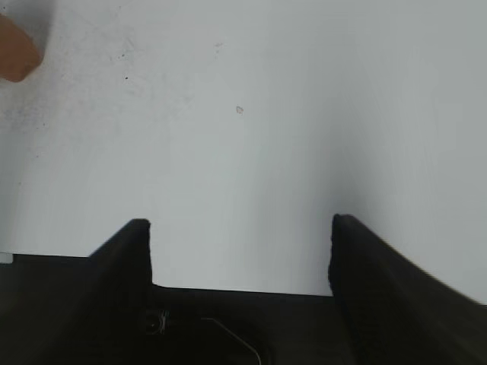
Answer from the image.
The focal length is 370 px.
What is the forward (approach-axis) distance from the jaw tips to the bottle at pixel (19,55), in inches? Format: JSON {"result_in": 12.8}
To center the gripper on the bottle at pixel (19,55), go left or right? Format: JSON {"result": "left"}
